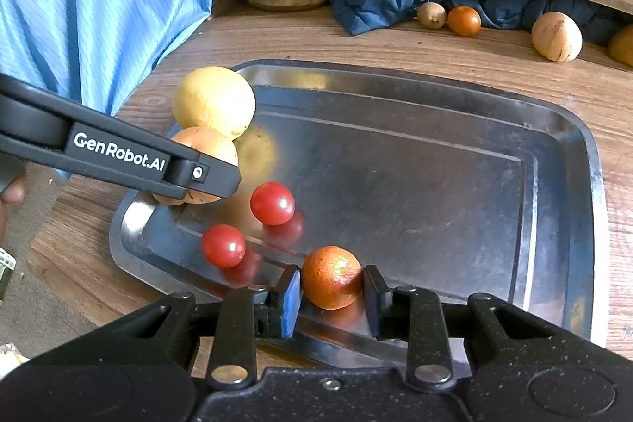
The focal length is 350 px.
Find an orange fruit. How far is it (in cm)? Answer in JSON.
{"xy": [331, 280], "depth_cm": 13.5}
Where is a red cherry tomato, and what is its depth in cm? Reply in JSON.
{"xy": [272, 201], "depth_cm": 19.2}
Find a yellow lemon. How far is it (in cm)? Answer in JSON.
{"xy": [213, 96], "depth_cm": 21.0}
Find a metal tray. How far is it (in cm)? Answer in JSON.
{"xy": [462, 188], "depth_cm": 20.0}
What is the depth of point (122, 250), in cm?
19.1
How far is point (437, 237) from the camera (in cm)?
18.5
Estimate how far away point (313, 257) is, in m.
0.143
